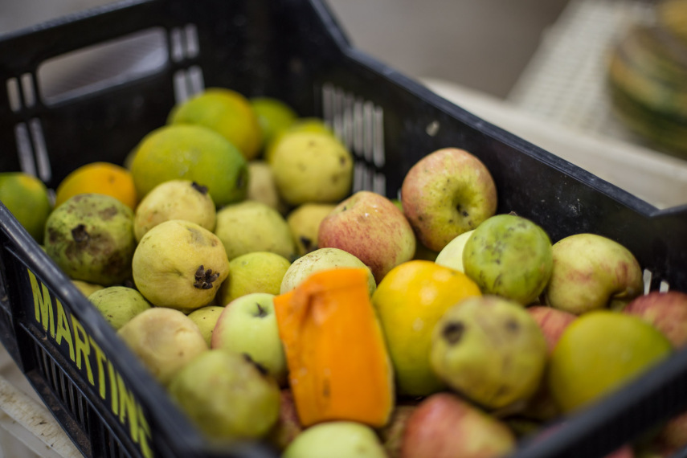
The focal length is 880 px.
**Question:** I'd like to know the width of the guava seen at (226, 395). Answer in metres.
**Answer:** About 0.066 metres.

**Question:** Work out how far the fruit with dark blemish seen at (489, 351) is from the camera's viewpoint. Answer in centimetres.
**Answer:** About 50.9 centimetres.

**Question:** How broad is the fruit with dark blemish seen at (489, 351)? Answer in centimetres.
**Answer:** About 7.0 centimetres.

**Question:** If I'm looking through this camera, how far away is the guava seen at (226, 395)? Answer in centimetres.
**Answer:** About 52.4 centimetres.

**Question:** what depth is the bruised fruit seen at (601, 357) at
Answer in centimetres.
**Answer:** About 52.6 centimetres.

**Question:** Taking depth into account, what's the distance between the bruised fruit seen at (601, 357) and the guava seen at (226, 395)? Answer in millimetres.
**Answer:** About 224 millimetres.

